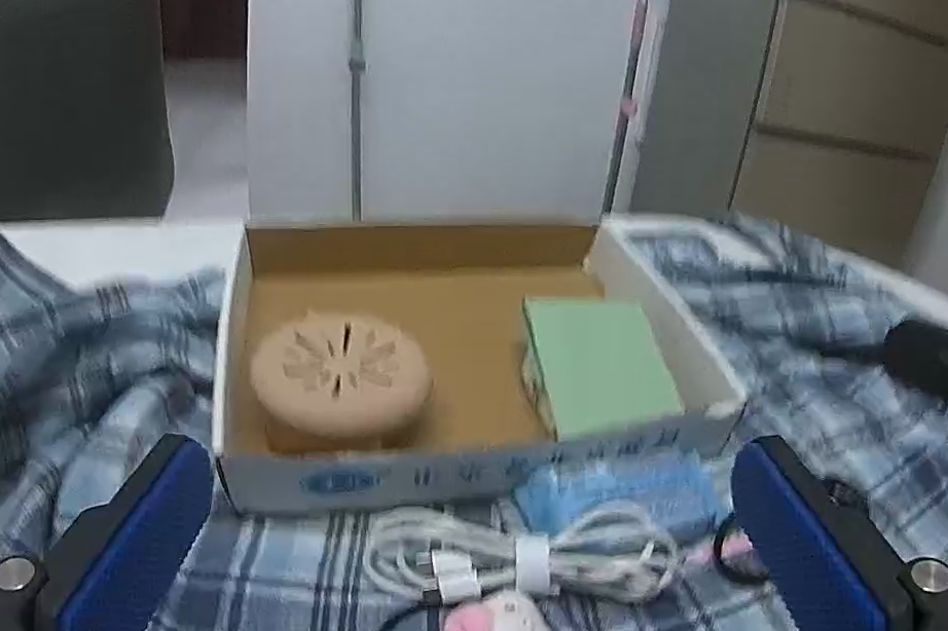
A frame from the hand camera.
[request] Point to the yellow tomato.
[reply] There isn't a yellow tomato in this view.
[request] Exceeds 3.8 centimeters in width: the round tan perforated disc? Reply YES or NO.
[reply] YES
